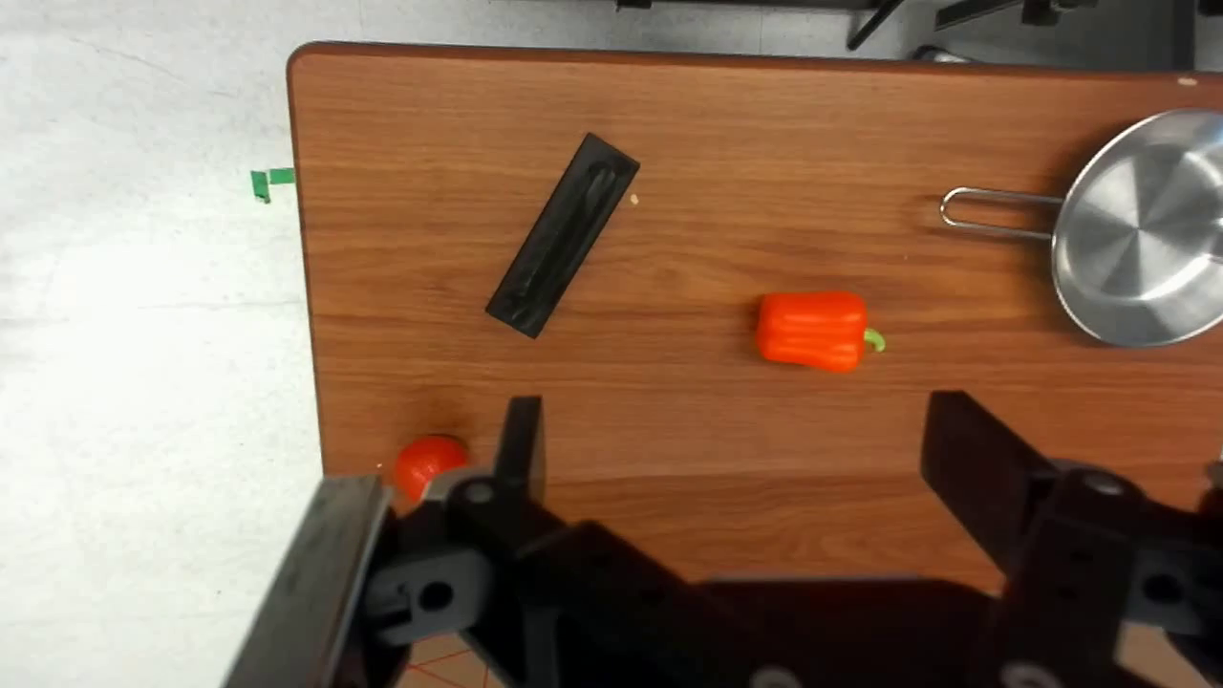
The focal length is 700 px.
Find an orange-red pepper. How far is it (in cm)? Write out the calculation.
Pixel: (813, 330)
Endpoints: (755, 332), (870, 332)
Size in pixels = 870 - 755 = 115 px
True size: about 6.3 cm
Distance from the camera = focal length * true size / size in pixels = 700 * 6.3 / 115 = 38.3 cm
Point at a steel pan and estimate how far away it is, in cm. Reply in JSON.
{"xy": [1136, 228], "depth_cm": 41.4}
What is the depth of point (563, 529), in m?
0.104
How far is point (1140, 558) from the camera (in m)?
0.099
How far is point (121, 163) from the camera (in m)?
1.067
